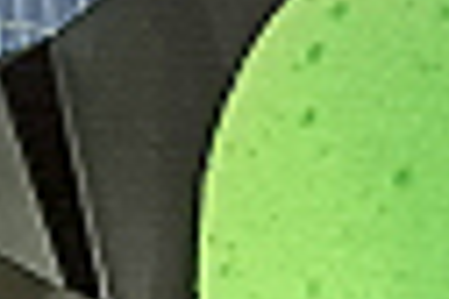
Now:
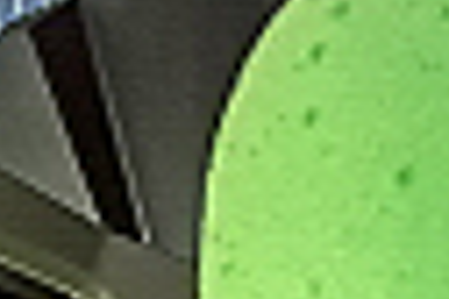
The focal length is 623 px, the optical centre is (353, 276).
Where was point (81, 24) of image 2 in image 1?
[52, 71]
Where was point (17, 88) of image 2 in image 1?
out of view
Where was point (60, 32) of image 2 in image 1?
[30, 75]
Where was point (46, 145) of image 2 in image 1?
[7, 184]
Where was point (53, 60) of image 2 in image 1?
[20, 103]
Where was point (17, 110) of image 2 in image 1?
out of view
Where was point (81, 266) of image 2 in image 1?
out of view
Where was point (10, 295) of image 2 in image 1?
out of view
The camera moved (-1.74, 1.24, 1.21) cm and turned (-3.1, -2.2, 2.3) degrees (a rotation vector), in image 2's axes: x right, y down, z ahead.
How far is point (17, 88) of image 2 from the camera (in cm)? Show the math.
In image 1: out of view, so can't triangulate
Depth by eye ~ 44.7 cm
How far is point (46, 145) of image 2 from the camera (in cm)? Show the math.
In image 1: (7, 184)
Lens distortion: small
Without the rotation = (7, 184) rotated by (3.1, 2.2, -2.3) degrees = (31, 165)
Parallax in y = 165 - 145 = 20 px
Pixels from centre = 165 - 276 = -111 px
Depth = (focal length * move down - pixels from centre * move ahead) / parallax = (623 * 1.24 - (-111) * 1.21) / 20 = (772.52 - (-134.31)) / 20 = 906.83 / 20 = 45.3 cm
